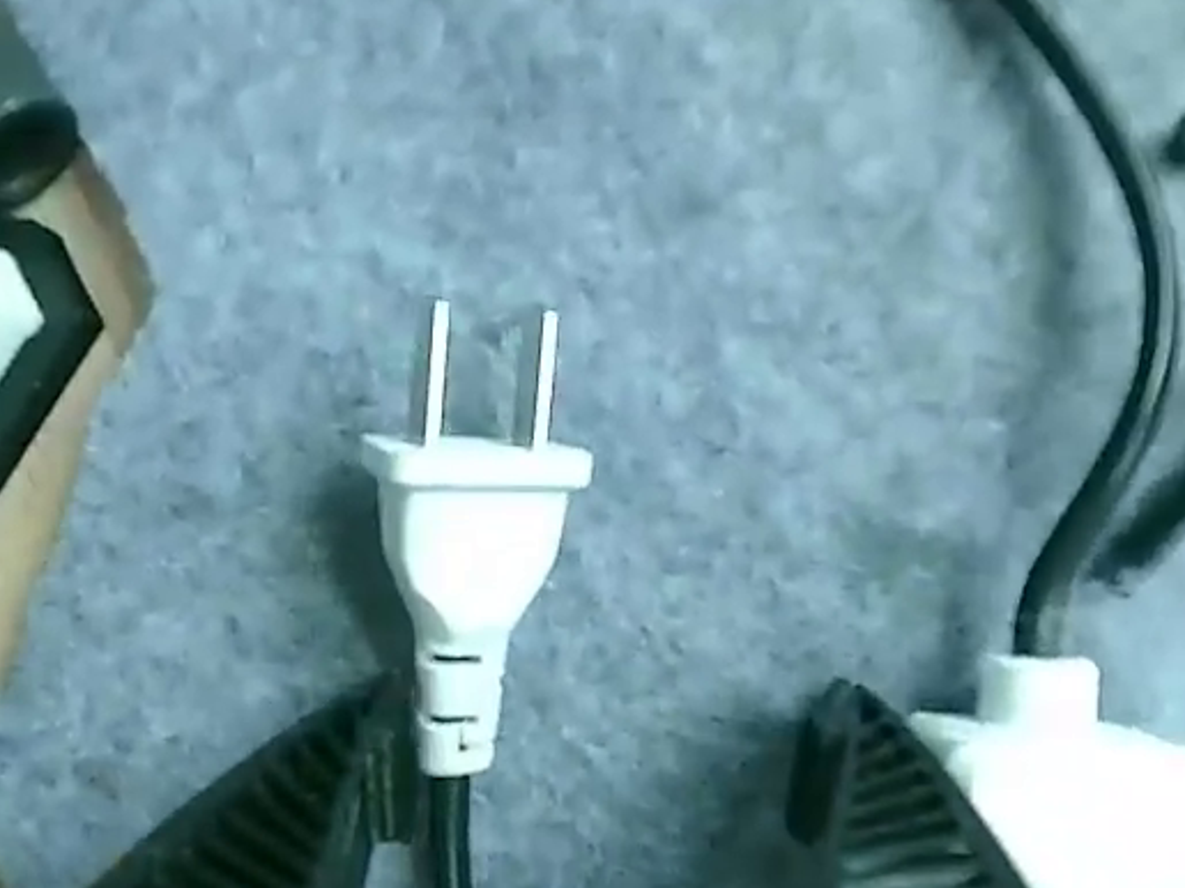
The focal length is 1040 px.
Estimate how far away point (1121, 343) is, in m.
0.115
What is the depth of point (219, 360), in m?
0.122
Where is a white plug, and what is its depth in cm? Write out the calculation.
Location: (472, 507)
Opposite edges: (384, 551), (565, 516)
Apparent size = √((565 − 384)² + (551 − 516)²) = 184 px
Actual size ≈ 2.0 cm
Distance = focal length × actual size / apparent size = 1040 × 2.0 / 184 = 11.3 cm
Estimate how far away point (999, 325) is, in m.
0.116
